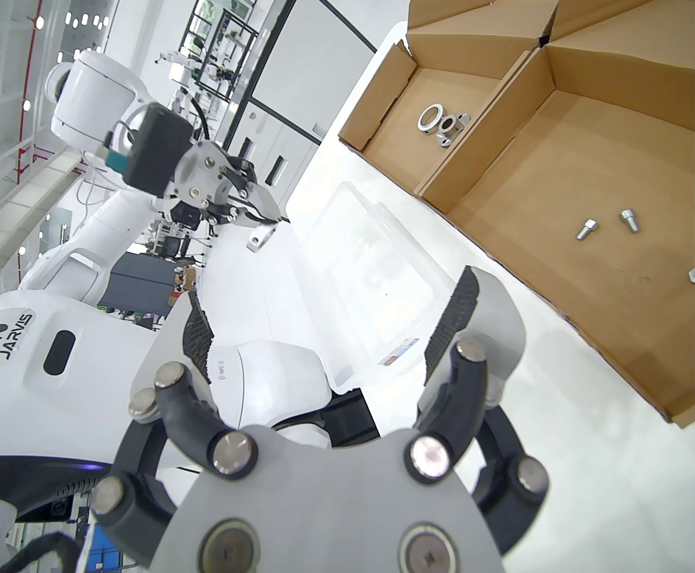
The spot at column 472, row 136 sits 31.1 cm from the camera.
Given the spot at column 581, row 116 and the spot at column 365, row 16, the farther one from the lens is the spot at column 365, row 16.
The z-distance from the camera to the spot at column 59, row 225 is 512.1 cm.
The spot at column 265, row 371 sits 48.7 cm from the camera.
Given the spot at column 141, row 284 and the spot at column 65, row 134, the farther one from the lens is the spot at column 141, row 284.
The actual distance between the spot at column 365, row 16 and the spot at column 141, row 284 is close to 487.8 cm.
